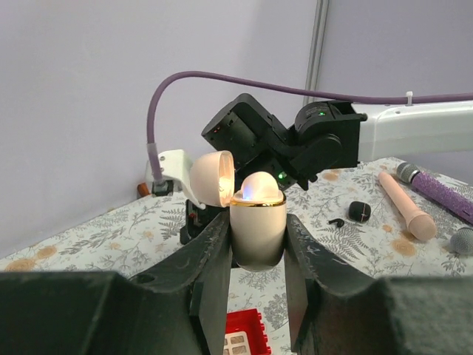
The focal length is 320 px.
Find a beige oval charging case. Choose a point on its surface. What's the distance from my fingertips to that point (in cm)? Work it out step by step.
Where the fingertips would meet: pixel (256, 221), depth ≈ 14.9 cm
Beige oval charging case: pixel (256, 220), depth ≈ 11.6 cm
Ahead = object depth - fingertip depth = 11.6 - 14.9 = -3.3 cm
Right of the fingertips ≈ 0.0 cm
Down from the fingertips ≈ -0.4 cm
Total distance = √(ahead² + right² + down²) = √((-3.3)² + 0.0² + (-0.4)²) = 3.3 cm
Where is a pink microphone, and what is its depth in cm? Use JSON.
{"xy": [420, 222], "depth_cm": 60.1}
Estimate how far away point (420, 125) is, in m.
0.33
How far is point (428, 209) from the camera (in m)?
0.71
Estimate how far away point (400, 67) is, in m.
0.86
